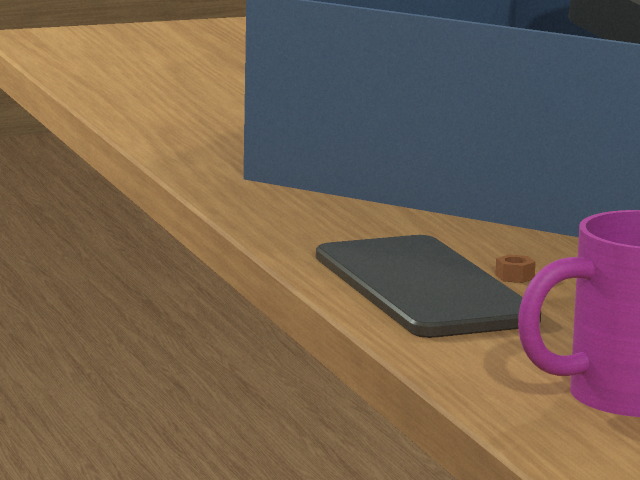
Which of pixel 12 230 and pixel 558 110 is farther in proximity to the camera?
pixel 12 230

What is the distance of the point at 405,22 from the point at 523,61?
80mm

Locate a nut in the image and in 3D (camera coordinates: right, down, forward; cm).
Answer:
(515, 268), at (10.9, 1.6, 138.8)

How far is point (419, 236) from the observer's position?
56.83 inches

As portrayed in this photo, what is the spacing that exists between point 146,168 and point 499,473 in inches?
20.89

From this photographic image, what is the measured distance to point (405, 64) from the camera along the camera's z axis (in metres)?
1.51

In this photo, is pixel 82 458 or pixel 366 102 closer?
pixel 366 102

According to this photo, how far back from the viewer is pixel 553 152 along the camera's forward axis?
1474mm

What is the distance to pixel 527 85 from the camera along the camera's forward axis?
147.2 centimetres

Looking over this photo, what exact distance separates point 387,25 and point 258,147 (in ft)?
0.41

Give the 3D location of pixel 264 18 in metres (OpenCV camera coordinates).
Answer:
(-0.035, -0.138, 1.550)

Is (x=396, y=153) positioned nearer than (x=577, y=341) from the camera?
No

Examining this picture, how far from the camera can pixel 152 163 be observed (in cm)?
161.9

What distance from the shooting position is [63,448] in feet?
10.62

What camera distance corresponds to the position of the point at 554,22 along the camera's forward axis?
1.89 meters

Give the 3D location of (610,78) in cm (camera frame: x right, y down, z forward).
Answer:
(16.8, -9.4, 144.5)

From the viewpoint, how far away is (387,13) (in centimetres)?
150.7

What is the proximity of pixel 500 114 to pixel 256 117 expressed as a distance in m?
0.17
